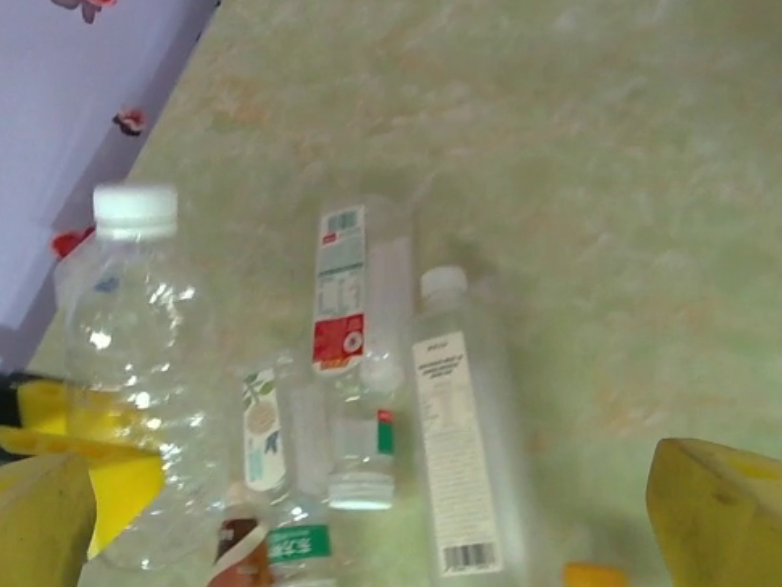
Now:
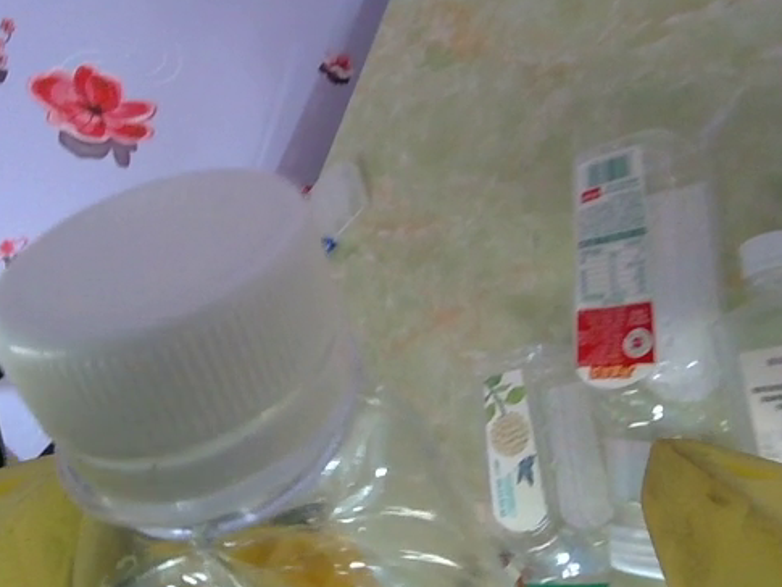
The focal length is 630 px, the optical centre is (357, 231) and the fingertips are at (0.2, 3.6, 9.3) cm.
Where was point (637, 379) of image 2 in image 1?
[351, 367]
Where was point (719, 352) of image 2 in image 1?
[402, 345]
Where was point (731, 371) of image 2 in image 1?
[408, 357]
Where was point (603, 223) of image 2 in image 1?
[336, 258]
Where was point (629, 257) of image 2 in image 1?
[351, 282]
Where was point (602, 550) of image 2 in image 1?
[323, 498]
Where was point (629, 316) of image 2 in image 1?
[349, 324]
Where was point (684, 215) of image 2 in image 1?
[392, 258]
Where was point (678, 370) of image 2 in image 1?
[377, 359]
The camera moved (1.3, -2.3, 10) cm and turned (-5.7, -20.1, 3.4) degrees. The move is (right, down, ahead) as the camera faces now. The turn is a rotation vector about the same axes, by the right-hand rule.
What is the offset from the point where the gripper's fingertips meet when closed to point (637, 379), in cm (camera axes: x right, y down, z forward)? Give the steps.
In image 1: (351, 367)
Lens distortion: small
With the camera's turn undone = (351, 367) rotated by (5.7, 20.1, -3.4) degrees = (586, 302)
Parallax in y = 302 - 379 = -77 px
Pixels from centre = 302 - 231 = 71 px
Depth = (focal length * move down - pixels from centre * move ahead) / parallax = (630 * (-2.3) - 71 * 10) / (-77) = (-1449 - 710) / (-77) = -2159 / (-77) = 28.0 cm
Right of the camera = (x - centre x) * depth / focal length = (637 - 357) * 28.0 / 630 = 12.4 cm
Down from the camera = (y - centre y) * depth / focal length = (379 - 231) * 28.0 / 630 = 6.6 cm
From the fingertips = (right, down, depth) - fingertips = (12.4, 6.6, 28.0) - (0.2, 3.6, 9.3) = (12.2, 3.0, 18.7) cm
Between the fingers? no
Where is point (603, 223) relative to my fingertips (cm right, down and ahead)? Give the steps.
In image 1: (336, 258)
Lens distortion: small
With the camera's turn undone = (336, 258) rotated by (5.7, 20.1, -3.4) degrees = (564, 189)
Parallax in x = 564 - 603 = -39 px
Pixels from centre = 564 - 357 = 207 px
Depth = (focal length * move right - pixels from centre * move ahead) / parallax = (630 * 1.3 - 207 * 10) / (-39) = (819 - 2070) / (-39) = -1251 / (-39) = 32.1 cm
Right of the camera = (x - centre x) * depth / focal length = (603 - 357) * 32.1 / 630 = 12.5 cm
Down from the camera = (y - centre y) * depth / focal length = (223 - 231) * 32.1 / 630 = -0.4 cm
From the fingertips = (right, down, depth) - fingertips = (12.5, -0.4, 32.1) - (0.2, 3.6, 9.3) = (12.3, -4.0, 22.8) cm
Between the fingers? no
